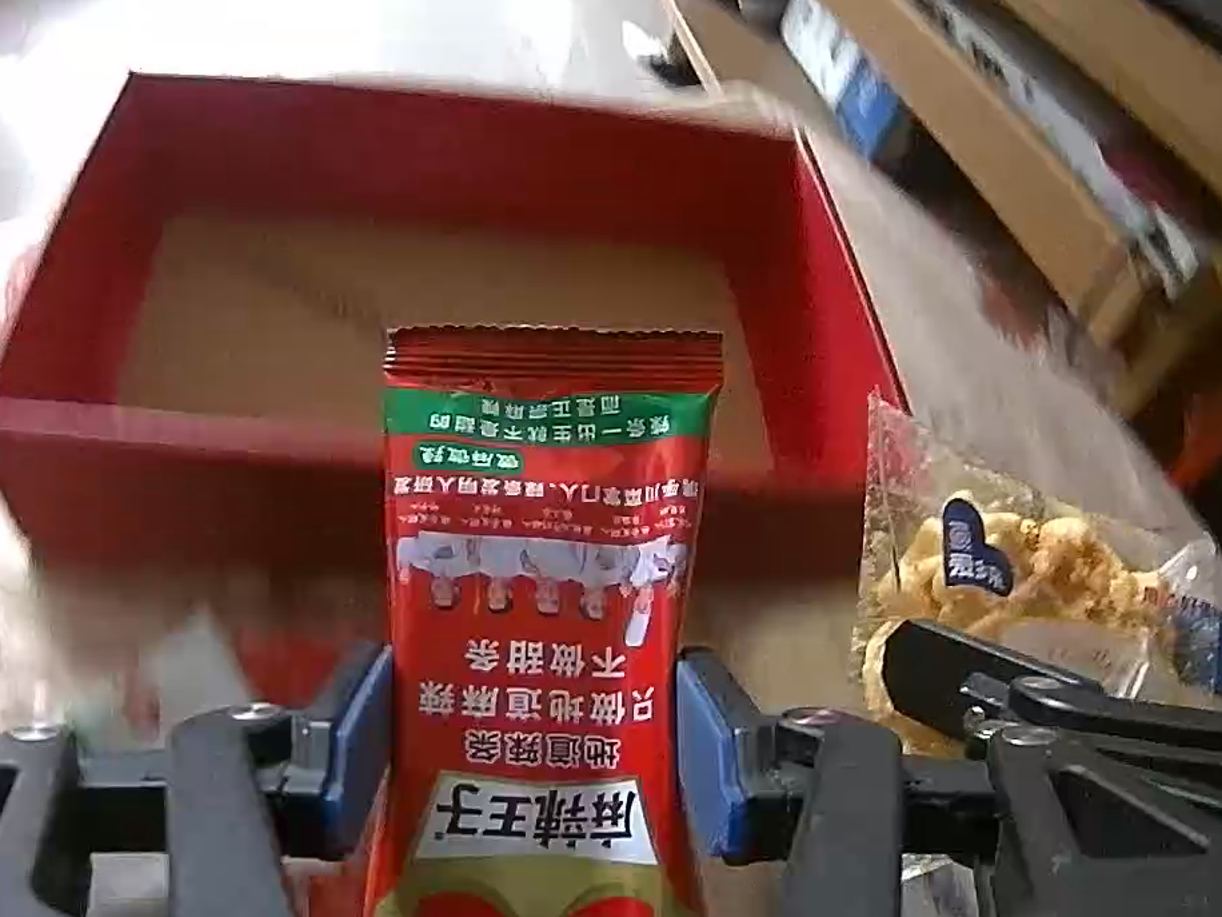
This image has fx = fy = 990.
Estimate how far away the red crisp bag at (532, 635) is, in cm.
14.6
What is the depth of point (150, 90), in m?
0.348
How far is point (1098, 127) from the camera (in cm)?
52.2
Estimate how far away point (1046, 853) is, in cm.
6.9
